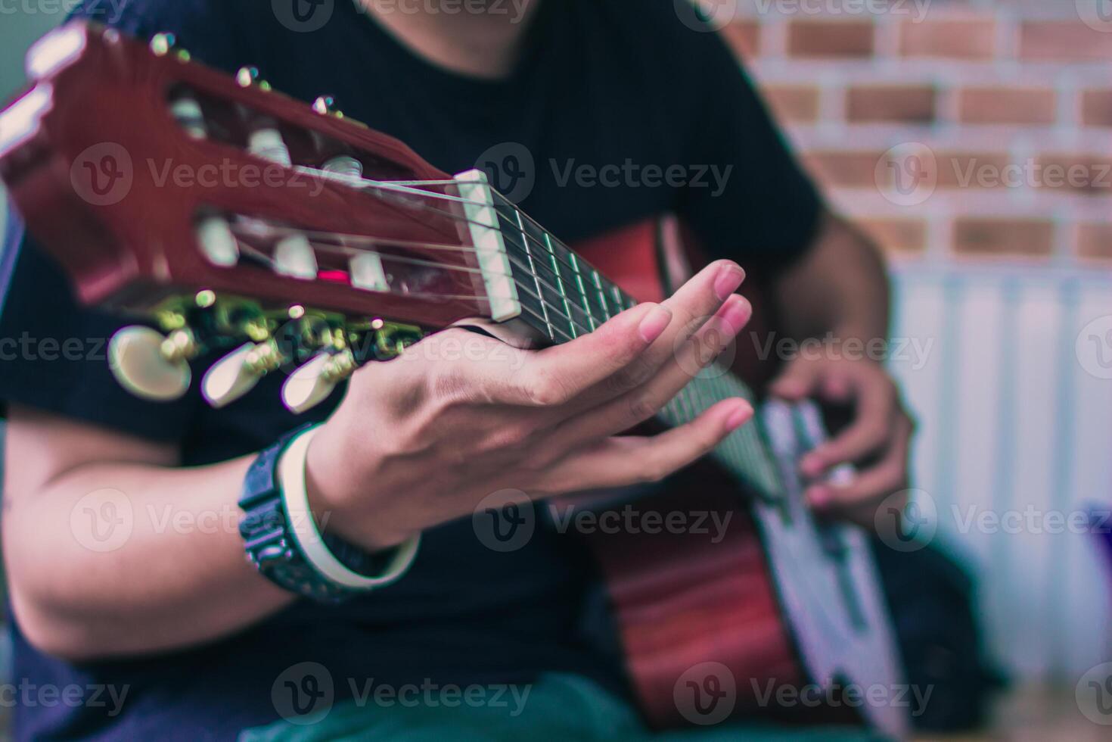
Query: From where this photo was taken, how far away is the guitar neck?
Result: Looking through the camera, the guitar neck is about 1.09 metres away.
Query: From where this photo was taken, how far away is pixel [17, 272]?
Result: Looking through the camera, pixel [17, 272] is about 1.08 metres away.
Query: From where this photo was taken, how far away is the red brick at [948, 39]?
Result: Looking through the camera, the red brick at [948, 39] is about 2.73 metres away.
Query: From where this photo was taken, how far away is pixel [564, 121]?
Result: Looking through the camera, pixel [564, 121] is about 1.50 metres away.
